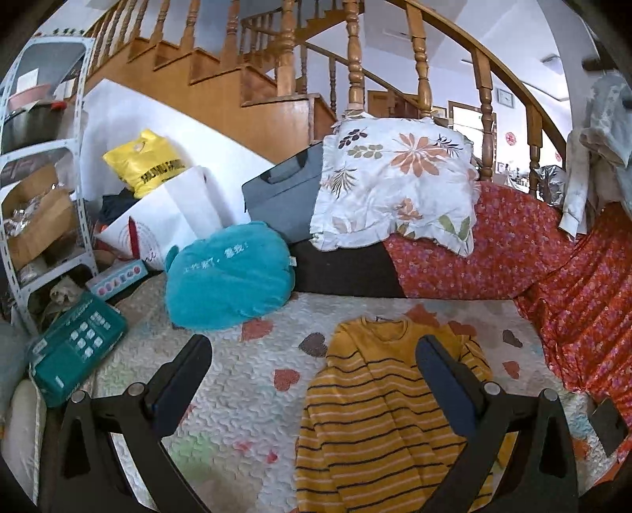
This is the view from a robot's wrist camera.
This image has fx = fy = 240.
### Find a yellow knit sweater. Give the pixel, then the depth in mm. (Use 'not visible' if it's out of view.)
379,418, 352 millimetres

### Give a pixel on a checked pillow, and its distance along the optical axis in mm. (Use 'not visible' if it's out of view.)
not visible

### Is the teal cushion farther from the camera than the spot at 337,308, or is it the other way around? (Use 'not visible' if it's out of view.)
The spot at 337,308 is the more distant one.

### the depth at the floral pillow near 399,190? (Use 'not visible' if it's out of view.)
Maybe 545 millimetres.

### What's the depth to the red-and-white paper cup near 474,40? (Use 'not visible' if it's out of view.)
not visible

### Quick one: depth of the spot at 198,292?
The depth is 550 millimetres.

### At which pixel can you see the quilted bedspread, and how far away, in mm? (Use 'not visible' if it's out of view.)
245,399, 417 millimetres

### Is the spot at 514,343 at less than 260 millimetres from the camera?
no

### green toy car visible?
no

